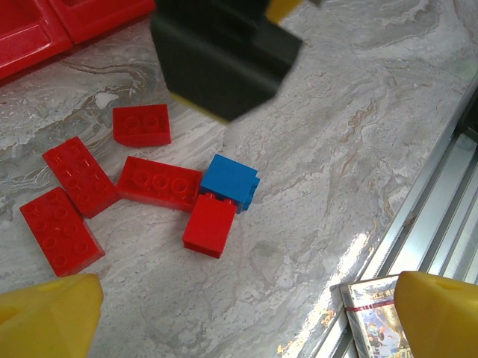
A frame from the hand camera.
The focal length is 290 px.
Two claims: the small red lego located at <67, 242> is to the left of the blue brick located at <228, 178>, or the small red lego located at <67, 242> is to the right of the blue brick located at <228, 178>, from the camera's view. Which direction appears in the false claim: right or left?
Right
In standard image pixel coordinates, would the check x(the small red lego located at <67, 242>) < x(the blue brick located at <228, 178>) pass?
Yes
